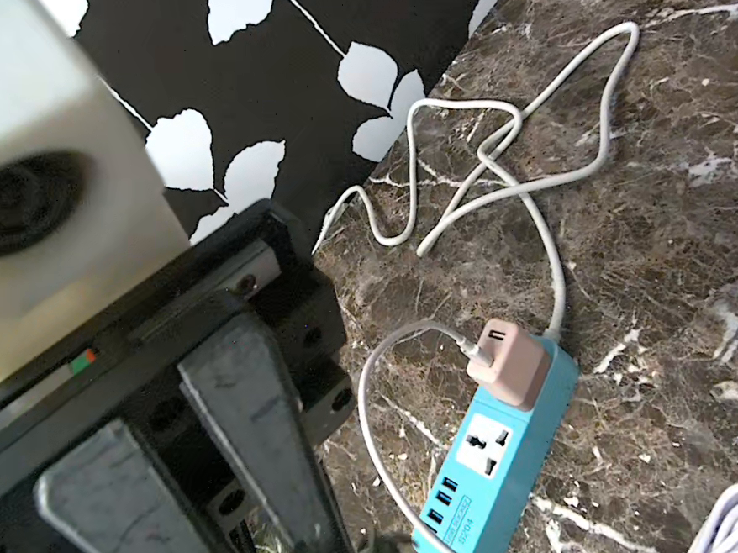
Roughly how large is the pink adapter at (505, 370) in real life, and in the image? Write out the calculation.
Real size ~ 4.3 cm
Edge pixels: (493, 395), (527, 331)
Size in pixels = sqrt((527 - 493)**2 + (395 - 331)**2) = 72 px
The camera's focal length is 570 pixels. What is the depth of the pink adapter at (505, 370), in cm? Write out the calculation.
Distance from the camera = focal length * real size / size in pixels = 570 * 4.3 / 72 = 34.0 cm
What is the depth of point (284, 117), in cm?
73.9
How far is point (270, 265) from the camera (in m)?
0.146
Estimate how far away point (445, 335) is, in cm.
50.3
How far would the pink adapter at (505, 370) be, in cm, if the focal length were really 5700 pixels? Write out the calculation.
Distance from the camera = focal length * real size / size in pixels = 5700 * 4.3 / 72 = 340.4 cm
